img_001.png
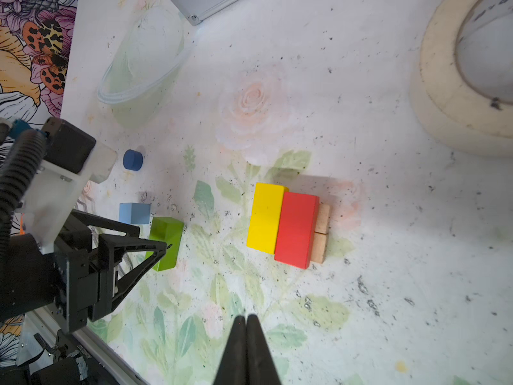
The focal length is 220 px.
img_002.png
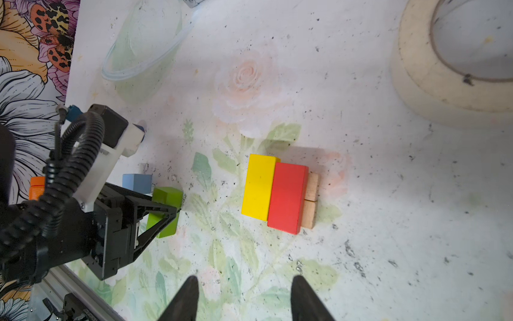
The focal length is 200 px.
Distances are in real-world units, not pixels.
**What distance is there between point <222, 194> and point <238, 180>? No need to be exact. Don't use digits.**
Three centimetres.

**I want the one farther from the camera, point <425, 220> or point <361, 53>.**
Point <361, 53>.

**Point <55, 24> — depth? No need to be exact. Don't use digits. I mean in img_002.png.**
Fifty-one centimetres.

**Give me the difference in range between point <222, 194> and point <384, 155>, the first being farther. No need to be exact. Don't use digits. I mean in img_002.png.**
Seven centimetres.

